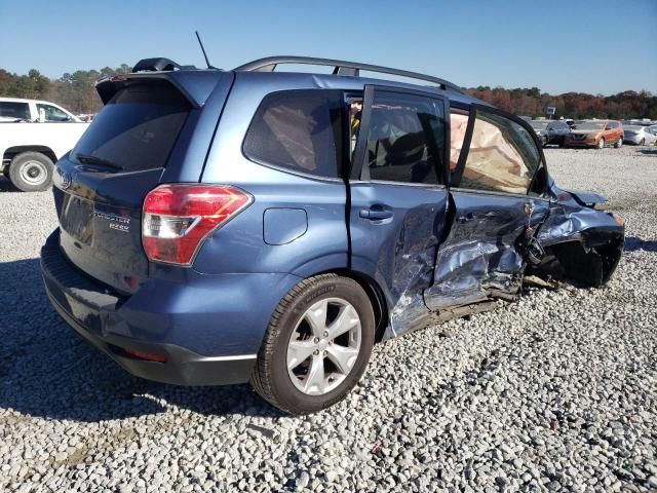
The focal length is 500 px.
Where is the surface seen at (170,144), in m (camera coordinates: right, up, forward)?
(-0.75, 0.48, 2.38)

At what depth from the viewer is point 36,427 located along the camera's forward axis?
261 cm

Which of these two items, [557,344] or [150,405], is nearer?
[150,405]

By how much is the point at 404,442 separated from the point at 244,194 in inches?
58.8

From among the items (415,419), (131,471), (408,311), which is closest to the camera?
(131,471)

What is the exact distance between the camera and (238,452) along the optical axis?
247cm

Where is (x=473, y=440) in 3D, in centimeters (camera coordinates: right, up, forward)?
(75, -101, 261)

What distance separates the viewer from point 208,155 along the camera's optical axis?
2.30 metres

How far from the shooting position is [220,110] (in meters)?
2.38

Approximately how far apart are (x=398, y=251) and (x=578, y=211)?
7.81 feet

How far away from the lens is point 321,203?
2.56 m

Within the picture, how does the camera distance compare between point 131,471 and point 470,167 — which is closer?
point 131,471

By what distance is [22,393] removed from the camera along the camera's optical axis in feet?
9.55

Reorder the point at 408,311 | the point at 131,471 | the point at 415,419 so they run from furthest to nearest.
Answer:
the point at 408,311
the point at 415,419
the point at 131,471

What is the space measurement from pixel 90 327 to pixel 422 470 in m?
1.74

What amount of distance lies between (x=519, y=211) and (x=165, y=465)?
10.0 feet

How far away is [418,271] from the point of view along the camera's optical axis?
3.31 metres

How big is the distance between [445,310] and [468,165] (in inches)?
42.3

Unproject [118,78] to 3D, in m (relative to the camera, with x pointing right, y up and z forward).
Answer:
(-1.21, 0.97, 2.90)

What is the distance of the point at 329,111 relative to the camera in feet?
9.00

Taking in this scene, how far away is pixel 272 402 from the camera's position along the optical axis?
2.62 meters

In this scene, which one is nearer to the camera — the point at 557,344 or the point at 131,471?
the point at 131,471

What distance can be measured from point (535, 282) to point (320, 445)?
3252mm
